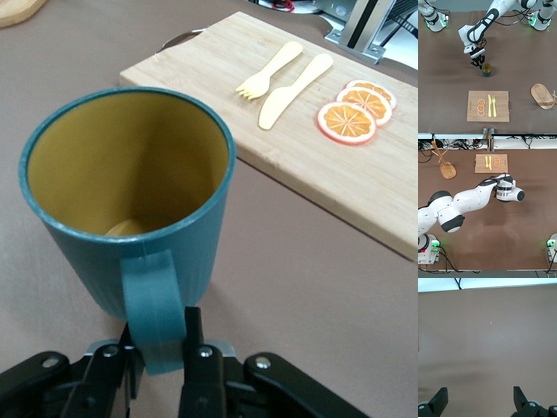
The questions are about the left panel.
sensor-to-cutting board at [392, 187] distance ... 12.0 inches
depth of the teal cup at [130, 196] ... 7.7 inches
the fork at [269, 70] or the spot at [216, 291] nearer camera ... the spot at [216, 291]
